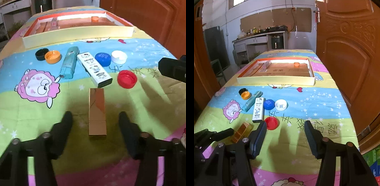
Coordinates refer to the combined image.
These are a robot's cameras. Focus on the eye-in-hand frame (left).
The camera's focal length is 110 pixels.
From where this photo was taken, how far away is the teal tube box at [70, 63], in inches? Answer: Somewhere near 6.9 in.
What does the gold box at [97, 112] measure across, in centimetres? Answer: Approximately 1.8 cm.
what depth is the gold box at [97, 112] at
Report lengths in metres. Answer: 0.115 m, roughly.
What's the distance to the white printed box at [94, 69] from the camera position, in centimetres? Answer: The white printed box at [94, 69] sits about 16.9 cm away.
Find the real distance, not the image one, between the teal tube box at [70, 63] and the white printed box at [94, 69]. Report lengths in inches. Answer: I get 1.7 in.
